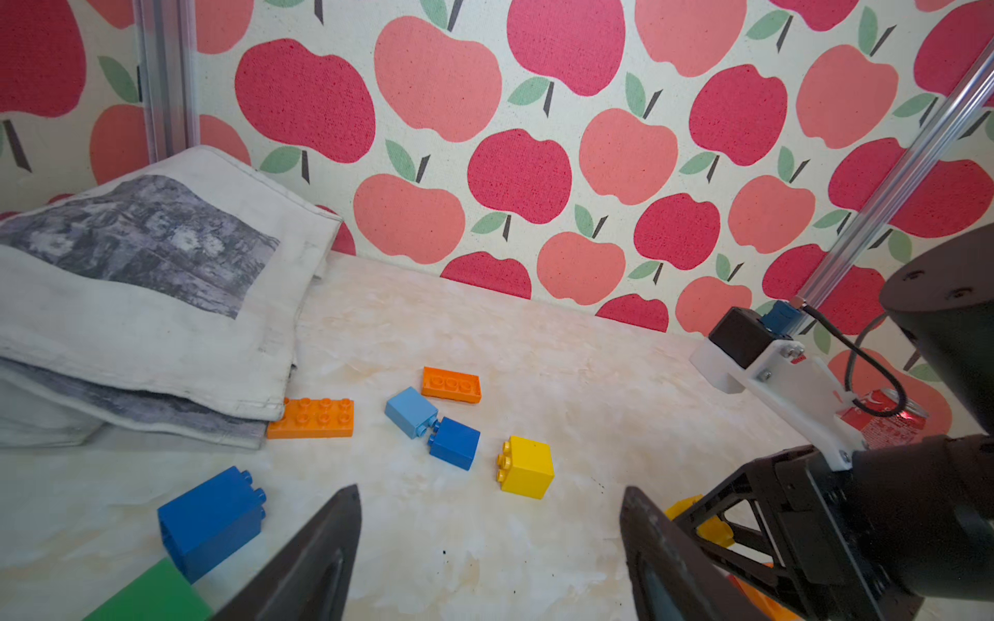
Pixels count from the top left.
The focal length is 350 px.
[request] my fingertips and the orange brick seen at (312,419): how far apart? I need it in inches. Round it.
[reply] 10
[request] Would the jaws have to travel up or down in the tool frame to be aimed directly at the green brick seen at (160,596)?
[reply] down
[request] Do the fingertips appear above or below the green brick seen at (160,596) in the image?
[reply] above
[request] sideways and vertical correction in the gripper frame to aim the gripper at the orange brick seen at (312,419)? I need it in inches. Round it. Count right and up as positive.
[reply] [-6, -5]
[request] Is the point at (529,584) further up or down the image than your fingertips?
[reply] down
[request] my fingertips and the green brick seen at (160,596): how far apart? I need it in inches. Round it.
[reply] 7
